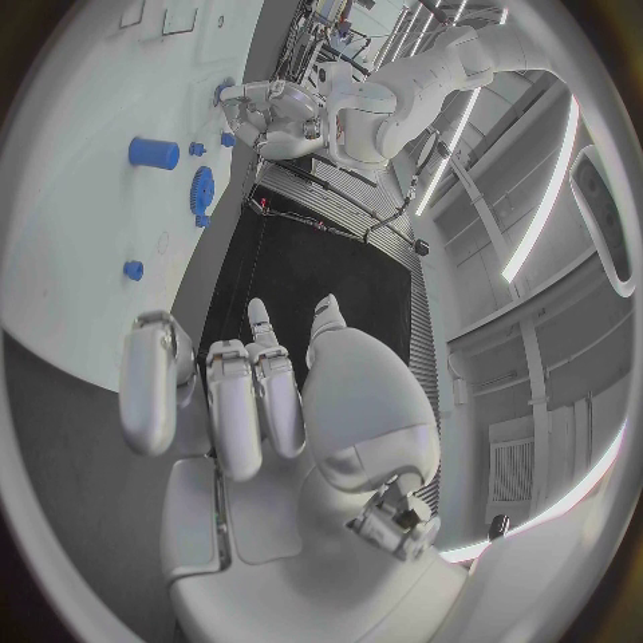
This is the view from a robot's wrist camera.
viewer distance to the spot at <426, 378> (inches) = 54.1
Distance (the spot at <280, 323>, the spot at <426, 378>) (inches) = 51.3
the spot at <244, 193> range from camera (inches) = 22.0
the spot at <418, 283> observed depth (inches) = 65.3
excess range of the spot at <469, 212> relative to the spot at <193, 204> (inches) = 74.4
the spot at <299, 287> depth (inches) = 37.9
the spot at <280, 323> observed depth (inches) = 35.1
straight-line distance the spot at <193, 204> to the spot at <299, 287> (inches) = 30.1
